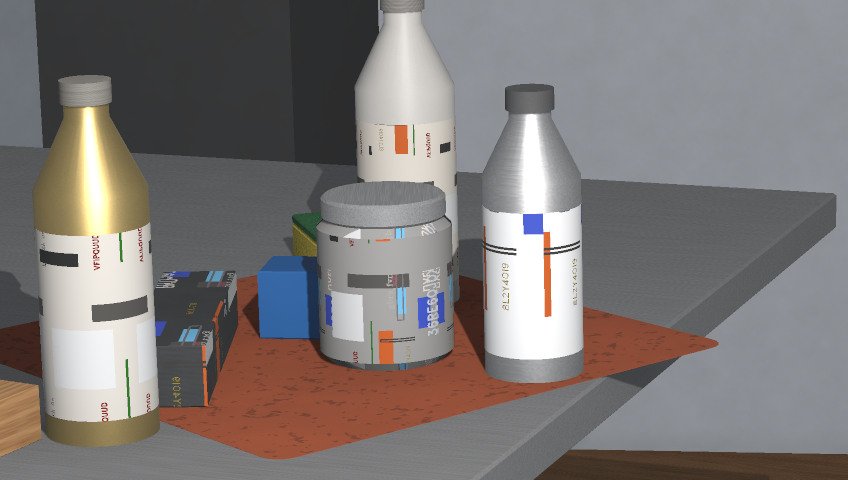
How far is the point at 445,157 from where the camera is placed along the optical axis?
1877mm

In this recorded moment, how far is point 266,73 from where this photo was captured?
3.02 meters

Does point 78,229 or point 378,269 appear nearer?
point 78,229

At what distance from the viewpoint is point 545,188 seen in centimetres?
167.8

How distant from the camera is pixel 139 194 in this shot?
158.4cm

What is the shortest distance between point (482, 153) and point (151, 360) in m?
2.51

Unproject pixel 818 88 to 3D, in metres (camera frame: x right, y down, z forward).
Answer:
(0.567, -0.218, 4.006)

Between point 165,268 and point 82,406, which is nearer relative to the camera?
point 82,406

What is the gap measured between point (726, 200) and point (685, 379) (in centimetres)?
194.6

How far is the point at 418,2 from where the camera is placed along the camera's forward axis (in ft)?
6.12

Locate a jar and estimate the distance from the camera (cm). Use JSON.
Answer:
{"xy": [385, 275], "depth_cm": 172.0}

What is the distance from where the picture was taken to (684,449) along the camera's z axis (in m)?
4.16

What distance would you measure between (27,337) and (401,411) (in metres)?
0.32

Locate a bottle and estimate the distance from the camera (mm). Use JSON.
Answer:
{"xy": [532, 246], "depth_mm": 1685}

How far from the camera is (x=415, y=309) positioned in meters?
1.73

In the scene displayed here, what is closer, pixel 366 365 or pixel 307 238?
pixel 366 365

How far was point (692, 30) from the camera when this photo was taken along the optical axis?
4.01 meters

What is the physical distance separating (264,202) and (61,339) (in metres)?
0.67

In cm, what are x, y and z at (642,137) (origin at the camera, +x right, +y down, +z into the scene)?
(31.8, -14.9, 405.9)
